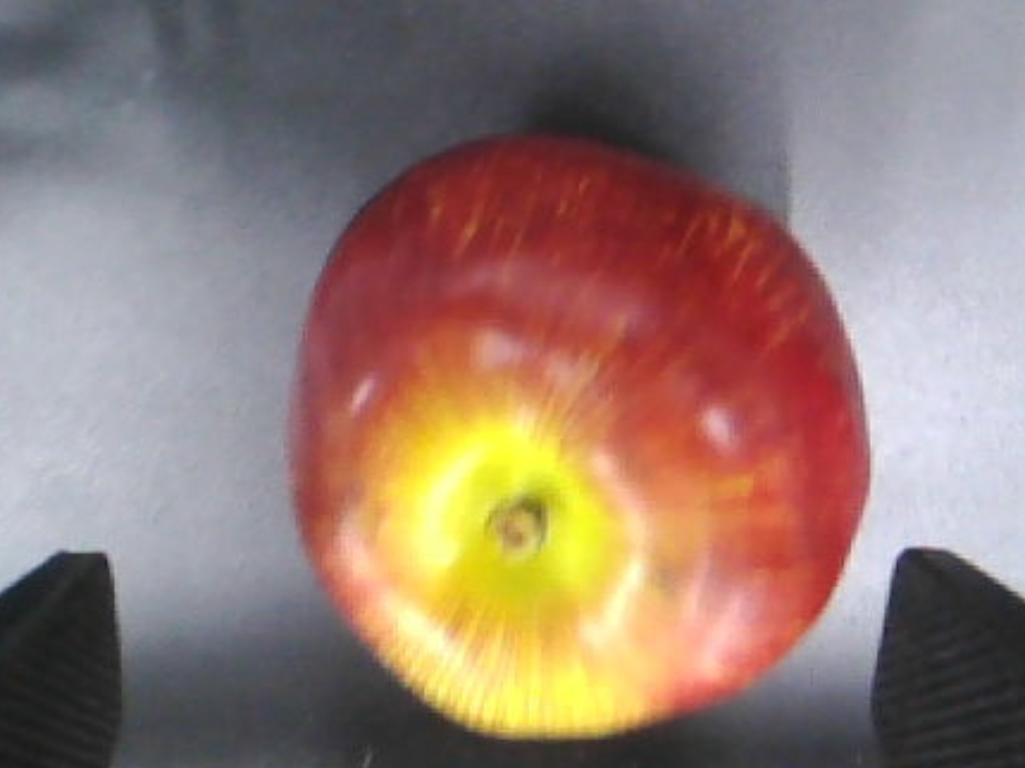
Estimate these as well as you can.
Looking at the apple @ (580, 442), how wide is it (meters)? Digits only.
0.07

